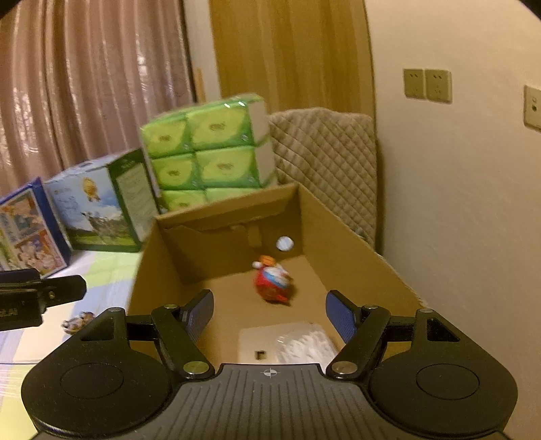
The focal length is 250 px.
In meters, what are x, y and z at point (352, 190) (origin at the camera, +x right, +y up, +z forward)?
(0.253, 0.135, 0.740)

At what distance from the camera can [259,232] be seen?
37.3 cm

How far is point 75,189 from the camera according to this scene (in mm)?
423

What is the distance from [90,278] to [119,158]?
0.256 metres

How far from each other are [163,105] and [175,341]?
146.6cm

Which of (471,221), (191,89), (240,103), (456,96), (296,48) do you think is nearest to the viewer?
(240,103)

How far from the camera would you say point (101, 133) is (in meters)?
1.156

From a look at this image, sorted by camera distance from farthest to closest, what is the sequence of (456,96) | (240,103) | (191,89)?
(191,89)
(456,96)
(240,103)

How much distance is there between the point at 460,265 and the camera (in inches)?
22.47

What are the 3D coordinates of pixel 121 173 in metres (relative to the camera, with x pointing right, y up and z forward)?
(-0.291, 0.119, 0.427)

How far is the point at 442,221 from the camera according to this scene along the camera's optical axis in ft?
1.999

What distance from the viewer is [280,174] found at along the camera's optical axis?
0.655 m

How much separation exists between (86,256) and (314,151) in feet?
2.173

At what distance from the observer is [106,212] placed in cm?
44.5

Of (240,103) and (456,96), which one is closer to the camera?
(240,103)

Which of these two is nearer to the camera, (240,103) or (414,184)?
(240,103)

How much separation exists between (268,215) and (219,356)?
20.3 cm

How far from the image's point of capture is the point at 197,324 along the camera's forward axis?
9.8cm

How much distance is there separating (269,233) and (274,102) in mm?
427

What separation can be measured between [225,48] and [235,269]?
0.543 m

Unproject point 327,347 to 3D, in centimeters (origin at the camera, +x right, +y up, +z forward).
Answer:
(5.8, -11.4, 23.3)

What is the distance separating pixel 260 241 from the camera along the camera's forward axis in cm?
38.0

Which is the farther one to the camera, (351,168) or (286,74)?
(351,168)
